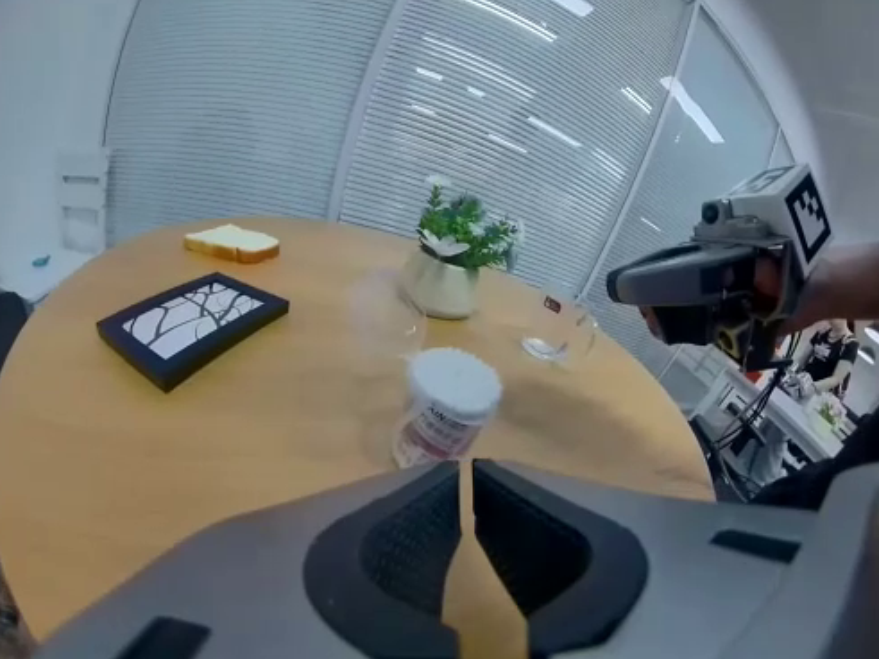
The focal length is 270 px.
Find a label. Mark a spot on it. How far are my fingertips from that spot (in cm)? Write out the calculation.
Where the fingertips would meet: pixel (483, 444), depth ≈ 11.0 cm
Label: pixel (435, 436), depth ≈ 13.8 cm
Forward = object depth − fingertip depth = 13.8 − 11.0 = 2.8 cm
Right of the fingertips ≈ -2.4 cm
Down from the fingertips ≈ 0.9 cm
Total distance = √(forward² + right² + down²) = √(2.8² + (-2.4)² + 0.9²) = 3.8 cm
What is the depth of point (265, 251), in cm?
35.7
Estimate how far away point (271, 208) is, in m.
0.773
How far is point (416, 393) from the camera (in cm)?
13.6
